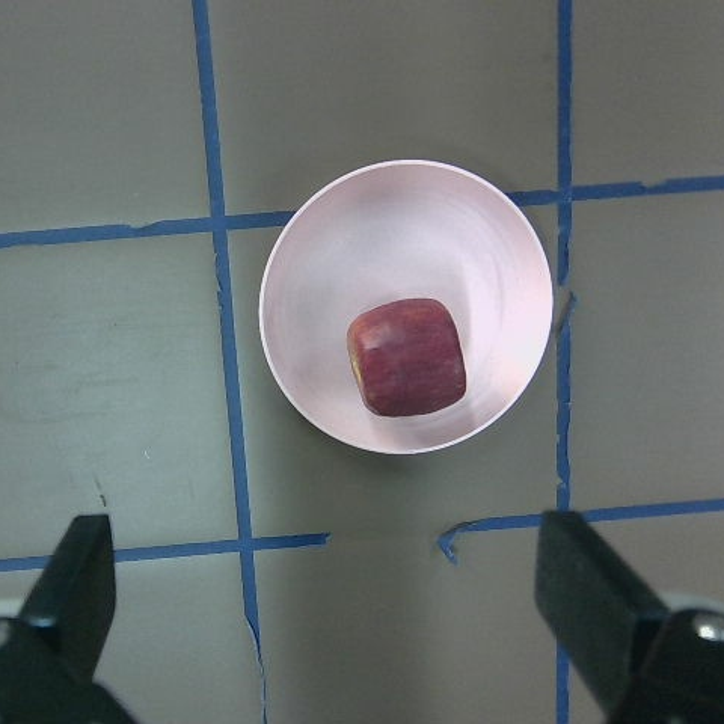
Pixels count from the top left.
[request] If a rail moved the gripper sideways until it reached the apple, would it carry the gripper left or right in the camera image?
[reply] Right.
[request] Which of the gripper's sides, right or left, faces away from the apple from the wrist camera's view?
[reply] Left.
